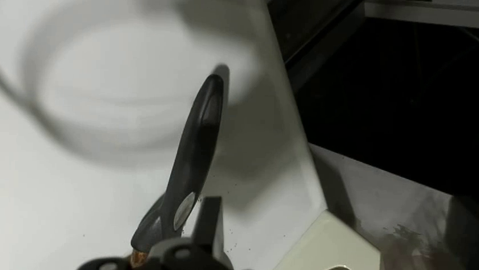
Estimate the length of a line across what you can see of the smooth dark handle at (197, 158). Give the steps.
True size ≈ 2.5 cm
Edges: (177, 152), (211, 162)
Size in pixels = √((211 − 177)² + (162 − 152)²) = 35 px
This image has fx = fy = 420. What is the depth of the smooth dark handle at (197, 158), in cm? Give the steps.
Depth = focal length × true size ÷ size in pixels = 420 × 2.5 ÷ 35 = 30.0 cm
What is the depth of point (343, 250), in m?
0.52
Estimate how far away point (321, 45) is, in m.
1.62
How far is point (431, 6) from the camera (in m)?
1.59
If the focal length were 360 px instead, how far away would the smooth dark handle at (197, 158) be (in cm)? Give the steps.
Depth = focal length × true size ÷ size in pixels = 360 × 2.5 ÷ 35 = 25.7 cm
